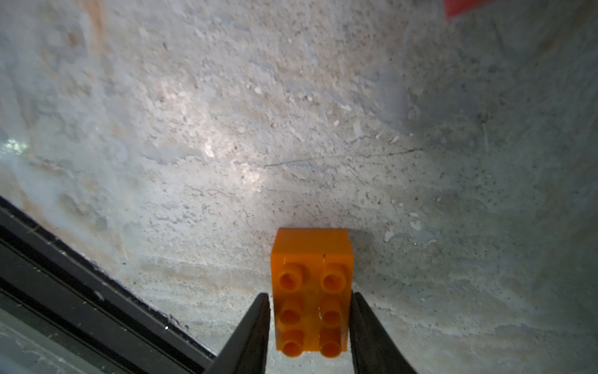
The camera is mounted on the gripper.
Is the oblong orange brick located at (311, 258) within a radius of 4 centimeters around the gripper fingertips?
yes
